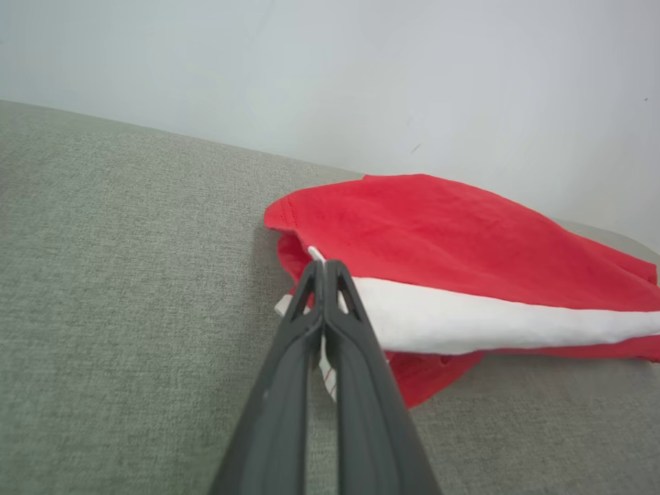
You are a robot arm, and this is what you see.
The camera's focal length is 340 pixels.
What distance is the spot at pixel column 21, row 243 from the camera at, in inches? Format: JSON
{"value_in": 5.8}

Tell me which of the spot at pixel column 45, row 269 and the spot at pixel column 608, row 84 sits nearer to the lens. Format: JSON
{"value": "spot at pixel column 45, row 269"}

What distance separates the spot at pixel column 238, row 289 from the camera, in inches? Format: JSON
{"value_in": 6.6}

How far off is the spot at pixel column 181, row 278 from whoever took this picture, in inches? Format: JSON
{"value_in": 6.4}

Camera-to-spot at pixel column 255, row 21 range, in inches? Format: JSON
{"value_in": 15.9}

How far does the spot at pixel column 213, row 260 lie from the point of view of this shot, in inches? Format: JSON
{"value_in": 7.1}

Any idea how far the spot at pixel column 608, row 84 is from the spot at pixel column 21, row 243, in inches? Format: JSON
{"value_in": 30.4}

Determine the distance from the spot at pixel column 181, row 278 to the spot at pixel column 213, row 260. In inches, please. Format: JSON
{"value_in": 0.9}

